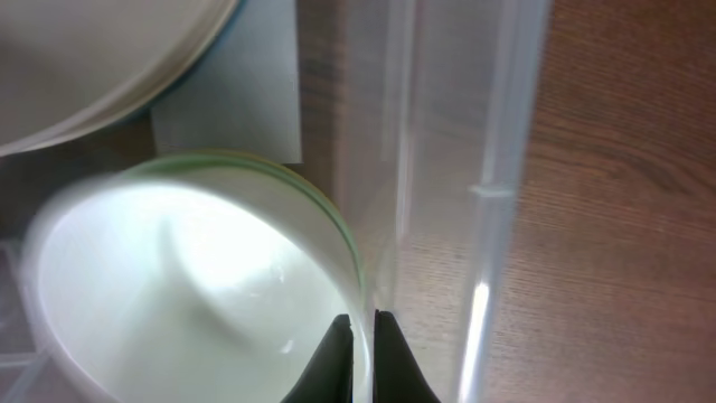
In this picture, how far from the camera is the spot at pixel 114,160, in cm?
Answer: Seen from the camera, the spot at pixel 114,160 lies at a depth of 18.5 centimeters.
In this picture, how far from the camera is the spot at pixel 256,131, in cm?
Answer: Seen from the camera, the spot at pixel 256,131 lies at a depth of 19.1 centimeters.
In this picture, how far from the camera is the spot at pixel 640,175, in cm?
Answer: Seen from the camera, the spot at pixel 640,175 lies at a depth of 23.6 centimeters.
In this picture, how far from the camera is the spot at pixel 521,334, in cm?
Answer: Seen from the camera, the spot at pixel 521,334 lies at a depth of 26.2 centimeters.
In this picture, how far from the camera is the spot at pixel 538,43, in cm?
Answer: Seen from the camera, the spot at pixel 538,43 lies at a depth of 20.0 centimeters.
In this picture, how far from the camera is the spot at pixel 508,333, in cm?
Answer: Seen from the camera, the spot at pixel 508,333 lies at a depth of 26.0 centimeters.
